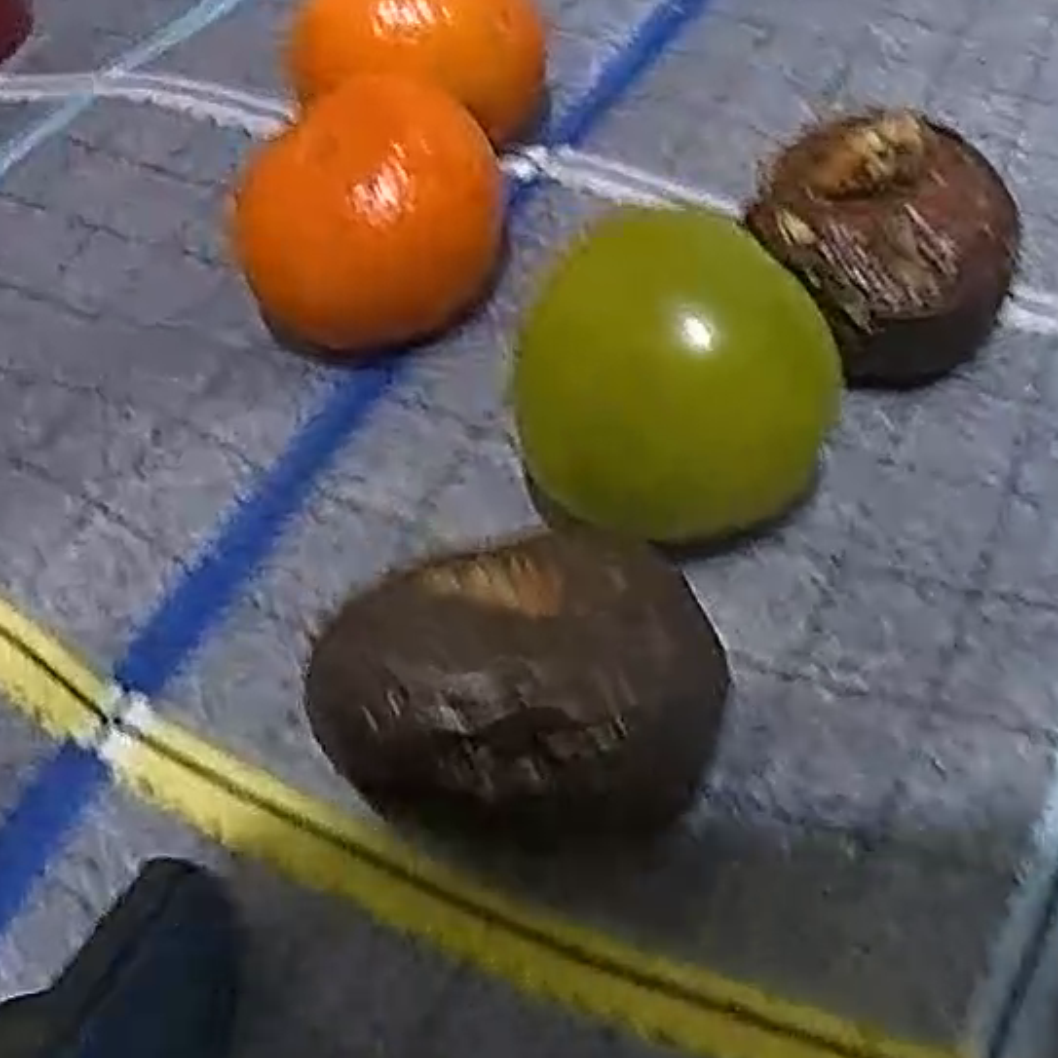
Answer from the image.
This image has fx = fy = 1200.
In the image, going from the green fruit located at (679, 375) to the dark wrinkled fruit located at (538, 682), is the direction up or down?
A: up
B: down
B
Would the dark wrinkled fruit located at (538, 682) turn out narrow enough for fingers spreading to 0.07 meters?
A: Yes
B: No
A
